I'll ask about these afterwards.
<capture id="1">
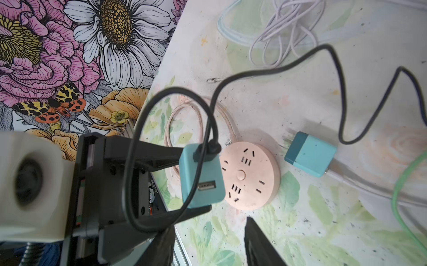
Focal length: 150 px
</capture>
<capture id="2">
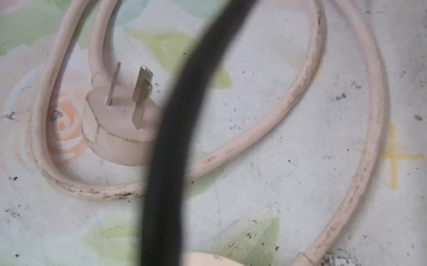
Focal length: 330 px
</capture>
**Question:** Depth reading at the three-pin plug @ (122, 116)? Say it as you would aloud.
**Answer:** Sixteen centimetres.

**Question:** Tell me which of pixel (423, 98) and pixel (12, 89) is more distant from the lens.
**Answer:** Pixel (12, 89).

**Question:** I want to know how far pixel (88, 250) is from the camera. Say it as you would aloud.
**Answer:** Sixteen centimetres.

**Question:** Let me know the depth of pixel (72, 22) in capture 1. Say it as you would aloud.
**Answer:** Thirty-seven centimetres.

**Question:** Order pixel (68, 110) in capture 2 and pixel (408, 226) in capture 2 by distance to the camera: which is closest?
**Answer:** Pixel (408, 226) in capture 2.

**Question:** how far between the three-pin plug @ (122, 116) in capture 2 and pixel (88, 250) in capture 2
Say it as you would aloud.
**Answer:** Six centimetres.

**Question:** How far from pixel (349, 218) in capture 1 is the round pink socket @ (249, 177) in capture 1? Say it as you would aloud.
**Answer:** Twelve centimetres.

